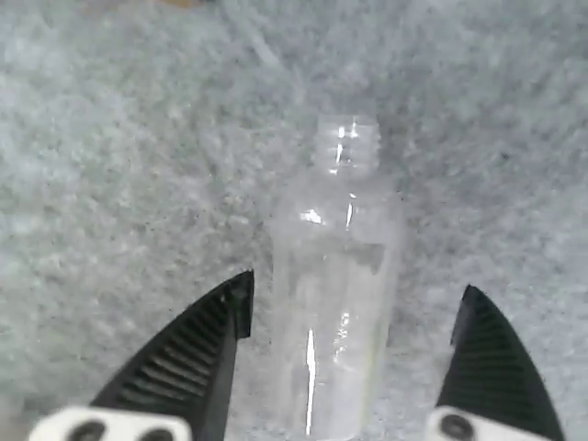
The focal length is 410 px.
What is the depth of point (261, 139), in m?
0.146
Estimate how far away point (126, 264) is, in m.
0.166
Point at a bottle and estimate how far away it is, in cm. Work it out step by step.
Location: (335, 225)
Edge pixels: (273, 278), (396, 278)
Apparent size = 396 - 273 = 123 px
Physical size ~ 5.0 cm
Depth = focal length * physical size / apparent size = 410 * 5.0 / 123 = 16.7 cm
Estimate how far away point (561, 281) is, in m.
0.168
